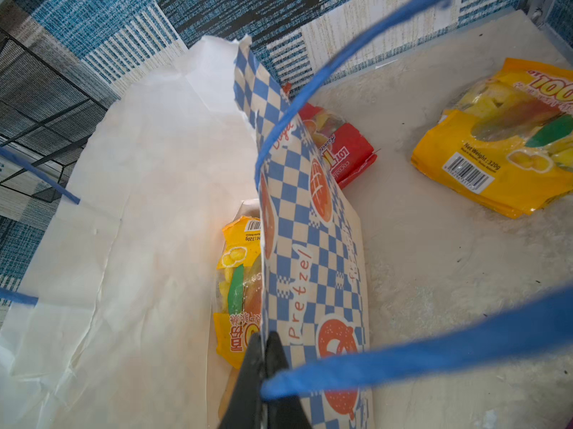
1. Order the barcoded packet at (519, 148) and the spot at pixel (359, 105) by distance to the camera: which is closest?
barcoded packet at (519, 148)
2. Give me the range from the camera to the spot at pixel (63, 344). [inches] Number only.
7.2
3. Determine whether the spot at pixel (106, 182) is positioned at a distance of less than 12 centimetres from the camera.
No
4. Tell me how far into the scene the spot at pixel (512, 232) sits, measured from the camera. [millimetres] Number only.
299
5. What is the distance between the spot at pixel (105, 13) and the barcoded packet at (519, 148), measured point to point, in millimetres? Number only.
641
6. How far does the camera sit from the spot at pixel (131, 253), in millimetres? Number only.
239
